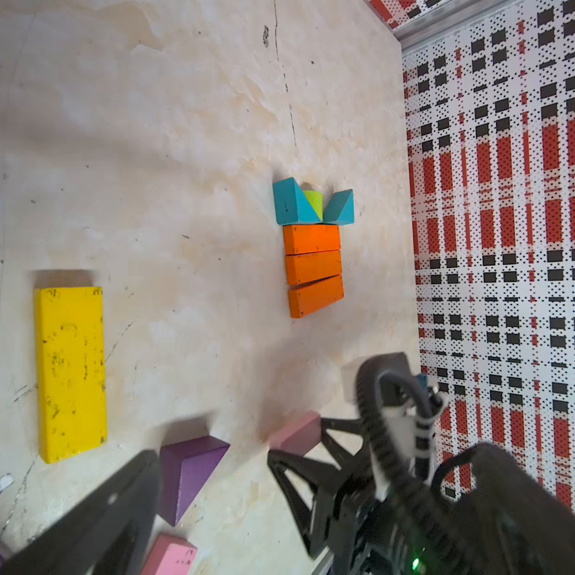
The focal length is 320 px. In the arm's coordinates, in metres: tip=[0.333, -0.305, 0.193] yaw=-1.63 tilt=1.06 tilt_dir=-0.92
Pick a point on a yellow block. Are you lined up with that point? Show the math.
Yellow block: pixel (67, 308)
Spot straight below the gripper: (98, 401)
Offset right in the image ≈ -0.020 m
Offset up in the image ≈ 0.050 m
Image right, in the arm's axes = (cos(yaw), sin(yaw)) = (cos(-1.63), sin(-1.63)) = (-0.059, -0.998)
Image up, in the arm's axes = (-sin(yaw), cos(yaw)) = (0.998, -0.059)
Move = offset right × image right + offset up × image up = -0.020 × (-0.059, -0.998) + 0.050 × (0.998, -0.059) = (0.051, 0.017) m
Goal = tip + move = (0.333, -0.305) + (0.051, 0.017) = (0.384, -0.288) m
Length of the move = √(0.051² + 0.017²) = 0.054 m
Lined up (within 0.02 m)? 0.054 ≥ 0.02, so no
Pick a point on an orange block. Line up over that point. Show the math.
Orange block: pixel (319, 294)
Spot straight below the gripper: (98, 401)
Offset right in the image ≈ 0.213 m
Offset up in the image ≈ 0.077 m
Image right, in the arm's axes = (cos(yaw), sin(yaw)) = (cos(-1.63), sin(-1.63)) = (-0.059, -0.998)
Image up, in the arm's axes = (-sin(yaw), cos(yaw)) = (0.998, -0.059)
Move = offset right × image right + offset up × image up = 0.213 × (-0.059, -0.998) + 0.077 × (0.998, -0.059) = (0.064, -0.217) m
Goal = tip + move = (0.333, -0.305) + (0.064, -0.217) = (0.397, -0.522) m
Length of the move = √(0.064² + (-0.217)²) = 0.226 m
Lined up already (within 0.02 m)? 0.226 ≥ 0.02, so no
